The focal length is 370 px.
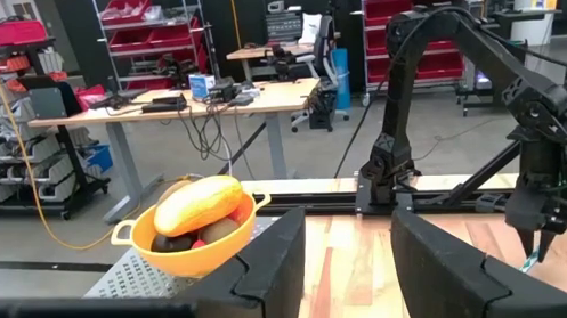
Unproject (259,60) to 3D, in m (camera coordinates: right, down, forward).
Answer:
(-0.292, -1.244, 4.760)

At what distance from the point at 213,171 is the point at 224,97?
1068mm

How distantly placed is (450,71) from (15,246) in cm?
454.1

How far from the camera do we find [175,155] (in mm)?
3748

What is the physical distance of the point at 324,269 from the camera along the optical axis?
2.208ft

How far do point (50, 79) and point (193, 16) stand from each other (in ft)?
9.724

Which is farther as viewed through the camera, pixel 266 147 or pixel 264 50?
pixel 264 50

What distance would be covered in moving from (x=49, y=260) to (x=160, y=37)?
3.556m

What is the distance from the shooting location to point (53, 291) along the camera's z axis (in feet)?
7.049

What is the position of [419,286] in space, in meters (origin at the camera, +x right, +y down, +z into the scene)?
(0.031, 0.030, 0.082)

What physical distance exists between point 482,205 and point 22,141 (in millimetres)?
2718

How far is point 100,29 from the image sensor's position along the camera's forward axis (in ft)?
17.378

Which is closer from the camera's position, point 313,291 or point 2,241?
point 313,291

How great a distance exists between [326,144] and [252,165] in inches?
32.23

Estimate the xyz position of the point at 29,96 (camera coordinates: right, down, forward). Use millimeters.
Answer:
(-1700, -420, 2631)

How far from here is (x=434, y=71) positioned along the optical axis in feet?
14.549

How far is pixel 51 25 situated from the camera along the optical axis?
5.311m

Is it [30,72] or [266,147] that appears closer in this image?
[30,72]

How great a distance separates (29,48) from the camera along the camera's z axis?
268.3cm

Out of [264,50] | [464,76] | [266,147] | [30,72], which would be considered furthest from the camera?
[264,50]

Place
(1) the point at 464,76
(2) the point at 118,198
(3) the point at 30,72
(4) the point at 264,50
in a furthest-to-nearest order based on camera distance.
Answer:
1. (4) the point at 264,50
2. (1) the point at 464,76
3. (2) the point at 118,198
4. (3) the point at 30,72

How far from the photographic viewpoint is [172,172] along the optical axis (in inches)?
132.42

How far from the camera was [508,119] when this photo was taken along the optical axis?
11.701 feet
